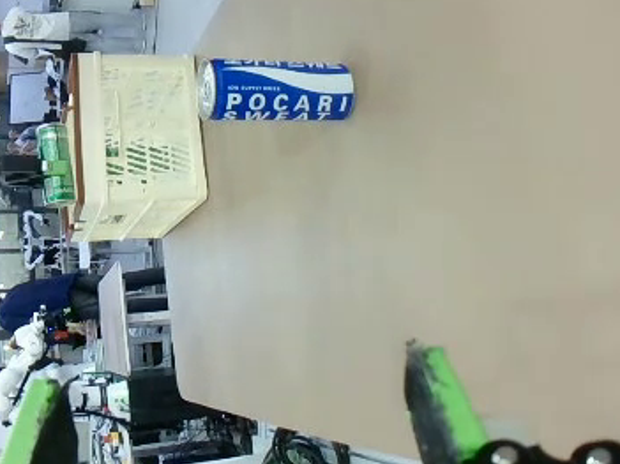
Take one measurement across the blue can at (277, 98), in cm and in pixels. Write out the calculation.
Actual size ≈ 4.8 cm
Opposite edges: (277, 62), (277, 120)
Size in pixels = 120 - 62 = 58 px
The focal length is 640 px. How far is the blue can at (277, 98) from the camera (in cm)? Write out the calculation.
Depth = focal length × actual size / size in pixels = 640 × 4.8 / 58 = 53.0 cm
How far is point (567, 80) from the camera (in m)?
0.338
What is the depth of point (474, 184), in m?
0.421
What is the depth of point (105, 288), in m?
3.798
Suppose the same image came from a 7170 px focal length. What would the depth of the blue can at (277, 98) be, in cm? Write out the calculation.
Depth = focal length × actual size / size in pixels = 7170 × 4.8 / 58 = 593.4 cm
